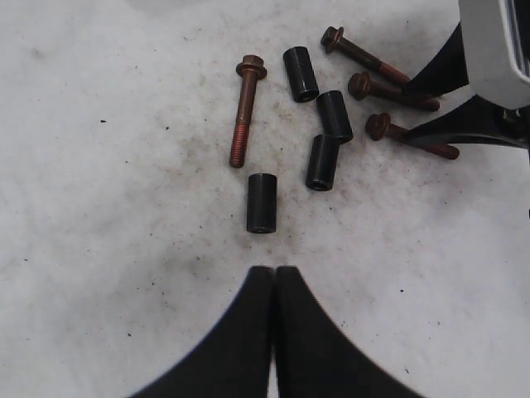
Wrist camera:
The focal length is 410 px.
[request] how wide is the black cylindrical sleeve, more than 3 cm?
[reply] No
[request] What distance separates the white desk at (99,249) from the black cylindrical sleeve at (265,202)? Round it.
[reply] 9 cm
